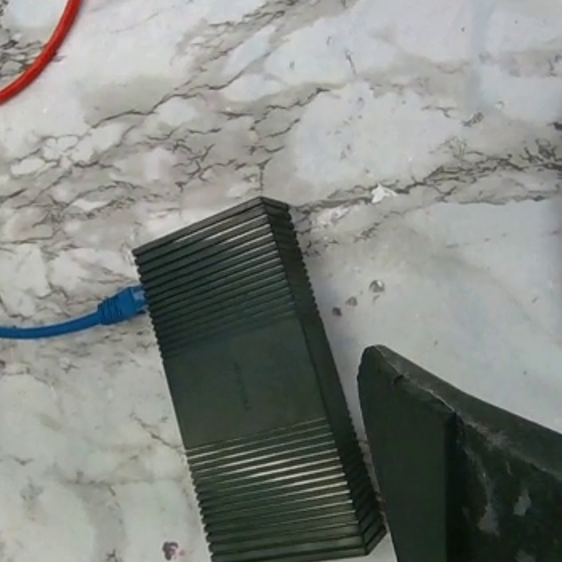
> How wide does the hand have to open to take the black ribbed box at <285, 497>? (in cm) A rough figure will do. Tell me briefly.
I'd put it at 7 centimeters.
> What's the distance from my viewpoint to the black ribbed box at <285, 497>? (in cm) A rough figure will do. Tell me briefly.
Estimated at 24 centimeters.
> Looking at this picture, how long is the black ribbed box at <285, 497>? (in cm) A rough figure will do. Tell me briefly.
It's about 14 centimeters long.
